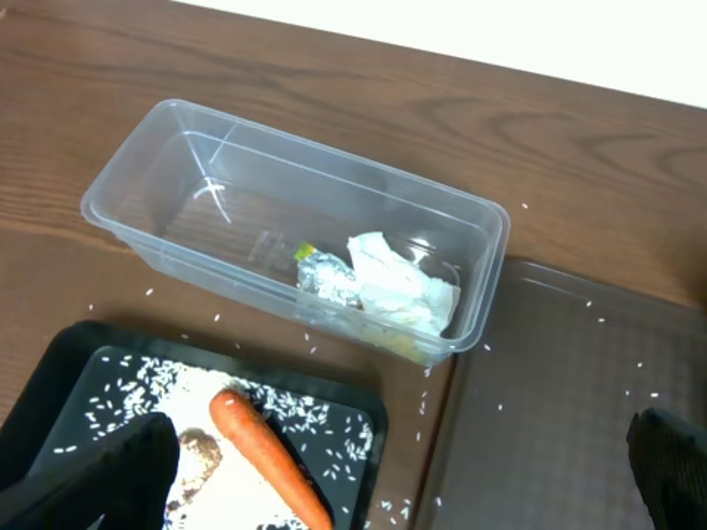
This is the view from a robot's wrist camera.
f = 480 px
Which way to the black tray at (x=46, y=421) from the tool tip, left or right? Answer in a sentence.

The black tray at (x=46, y=421) is positioned to the gripper's left.

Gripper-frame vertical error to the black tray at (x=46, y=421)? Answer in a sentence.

The gripper's vertical error to the black tray at (x=46, y=421), expressed in its own frame, is 20.1 cm down.

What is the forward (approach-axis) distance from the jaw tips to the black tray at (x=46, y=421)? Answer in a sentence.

The along-axis distance from the fingertips to the black tray at (x=46, y=421) works out to 20.8 cm.

